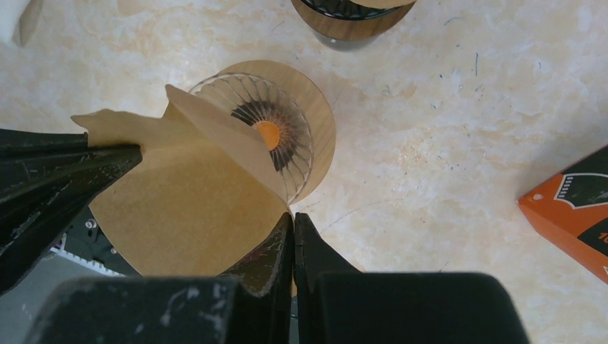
Under 200 millimetres from the camera, point (576, 94)? (yes/no)
No.
Depth ordering question: point (265, 254) in front of point (143, 97) relative to the camera? (yes/no)
Yes.
Figure out whether point (302, 201) or point (428, 72) is nearer the camera.
point (428, 72)
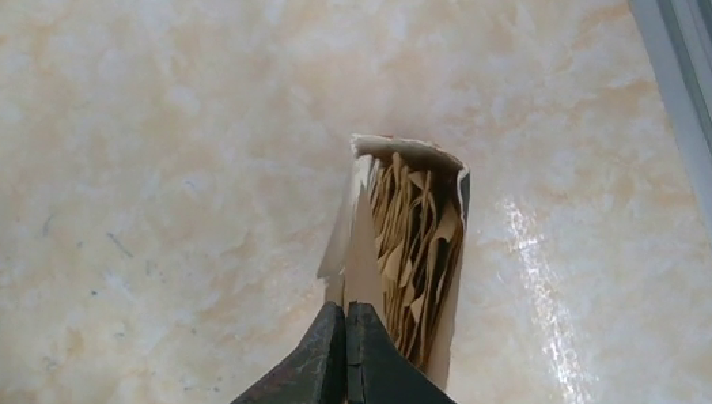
Under 200 millimetres from the camera, point (493, 193)? (yes/no)
No.
Figure out whether point (307, 386) or point (328, 200) is nearer the camera.
point (307, 386)
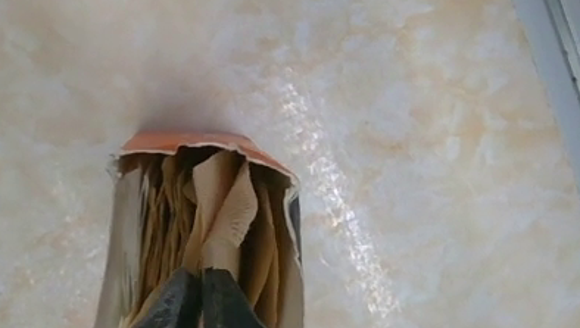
Under 700 millimetres from the camera, point (334, 12)? (yes/no)
Yes.
Figure out whether point (423, 100) or point (175, 303) is nearer the camera.
point (175, 303)
